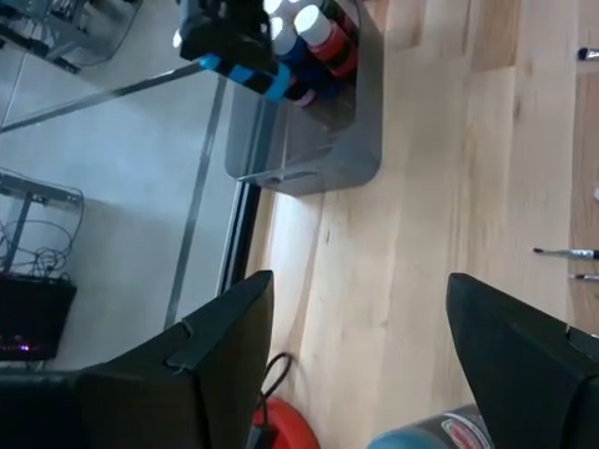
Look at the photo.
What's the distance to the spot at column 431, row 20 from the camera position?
About 400 mm.
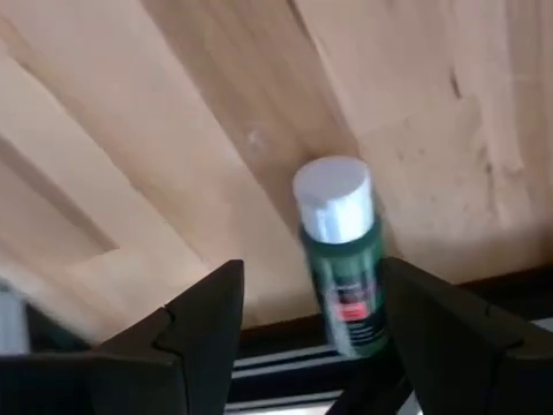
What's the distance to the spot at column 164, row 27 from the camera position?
About 128 mm.
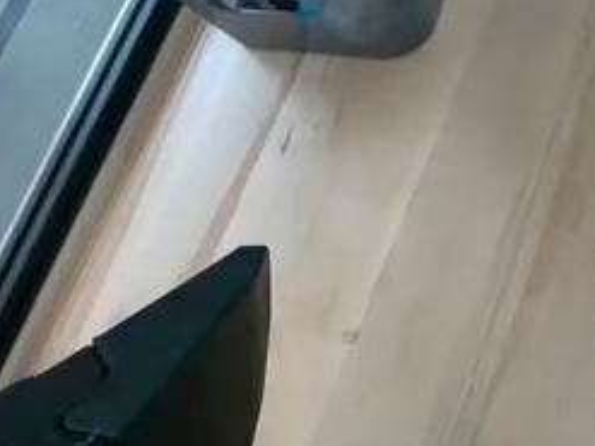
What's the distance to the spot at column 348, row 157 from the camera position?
About 384 mm.
